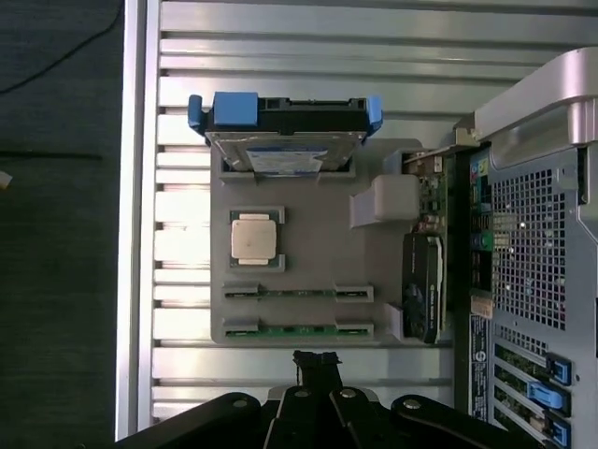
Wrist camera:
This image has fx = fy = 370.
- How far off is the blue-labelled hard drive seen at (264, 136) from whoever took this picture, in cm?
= 23.3
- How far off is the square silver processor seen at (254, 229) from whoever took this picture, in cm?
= 35.8
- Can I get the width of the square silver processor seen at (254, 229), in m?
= 0.043
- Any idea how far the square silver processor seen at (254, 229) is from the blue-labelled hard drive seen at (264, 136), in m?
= 0.140
